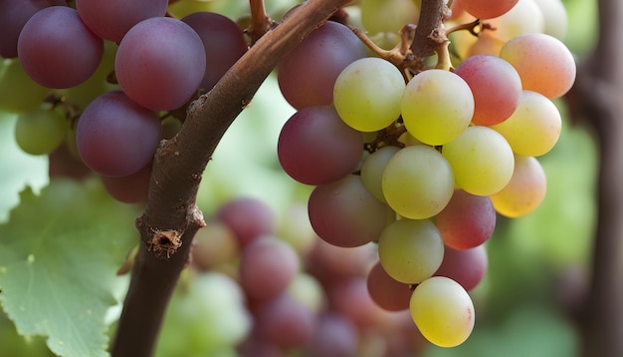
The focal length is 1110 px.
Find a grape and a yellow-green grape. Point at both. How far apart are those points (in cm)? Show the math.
Grape: at (160, 63), depth ≈ 25.5 cm
Yellow-green grape: at (437, 107), depth ≈ 24.5 cm
Offset in the image plane ≈ 6.3 cm
Depth offset = 25.5 − 24.5 = 1.0 cm
Straight-line distance = √(offset in the image plane² + depth offset²) = √(6.3² + 1.0²) = 6.4 cm
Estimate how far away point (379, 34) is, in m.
0.298
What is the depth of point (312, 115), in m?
0.263
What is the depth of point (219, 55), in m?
0.274
